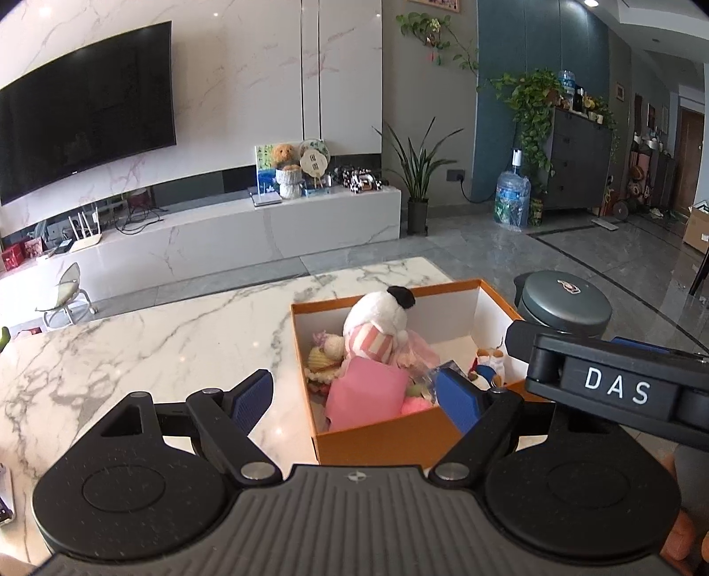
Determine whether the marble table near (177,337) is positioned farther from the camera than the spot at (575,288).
no
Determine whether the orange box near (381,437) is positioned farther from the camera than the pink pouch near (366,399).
no
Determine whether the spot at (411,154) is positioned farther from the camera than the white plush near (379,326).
yes
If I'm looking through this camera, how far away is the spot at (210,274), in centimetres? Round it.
Somewhere near 158 cm.
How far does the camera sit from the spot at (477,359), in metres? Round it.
The depth is 0.43 m.
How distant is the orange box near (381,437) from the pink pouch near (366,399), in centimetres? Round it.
Straight line: 5 cm.
